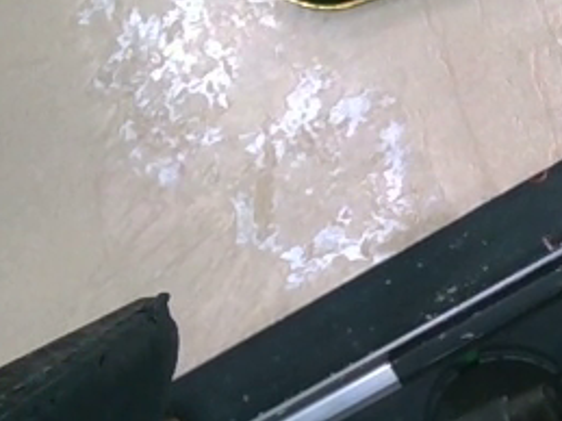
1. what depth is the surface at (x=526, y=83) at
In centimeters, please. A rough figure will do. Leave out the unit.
37
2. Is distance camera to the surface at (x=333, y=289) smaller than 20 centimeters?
No
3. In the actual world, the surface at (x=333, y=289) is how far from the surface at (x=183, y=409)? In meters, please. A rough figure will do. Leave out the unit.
0.09
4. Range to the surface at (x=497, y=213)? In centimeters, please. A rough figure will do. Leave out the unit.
40
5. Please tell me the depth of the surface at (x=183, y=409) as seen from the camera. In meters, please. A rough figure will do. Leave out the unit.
0.45
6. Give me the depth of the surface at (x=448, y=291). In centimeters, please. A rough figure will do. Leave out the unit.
41
